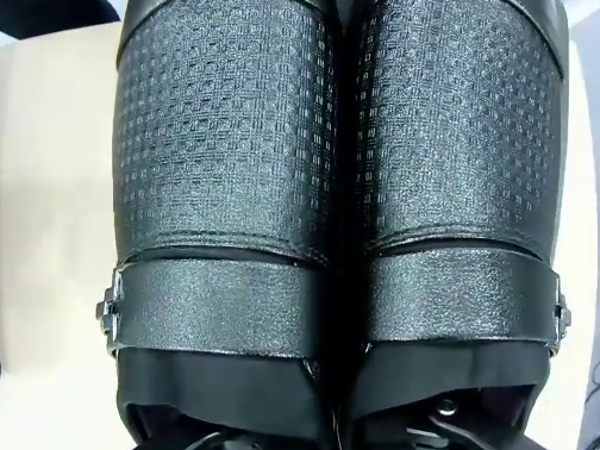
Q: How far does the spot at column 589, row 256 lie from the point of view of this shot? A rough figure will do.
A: Measured from the camera, the spot at column 589, row 256 is 0.29 m away.
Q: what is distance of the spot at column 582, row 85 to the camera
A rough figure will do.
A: The spot at column 582, row 85 has a depth from the camera of 0.29 m.
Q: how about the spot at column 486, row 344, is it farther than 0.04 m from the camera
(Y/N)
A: Y.
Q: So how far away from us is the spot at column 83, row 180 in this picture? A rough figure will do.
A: In this image, the depth of the spot at column 83, row 180 is roughly 0.28 m.
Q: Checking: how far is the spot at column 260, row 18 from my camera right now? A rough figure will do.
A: The spot at column 260, row 18 appears at a camera distance of 0.10 m.
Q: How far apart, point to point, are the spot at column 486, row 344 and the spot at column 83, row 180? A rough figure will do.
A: The direct distance between the spot at column 486, row 344 and the spot at column 83, row 180 works out to 0.28 m.
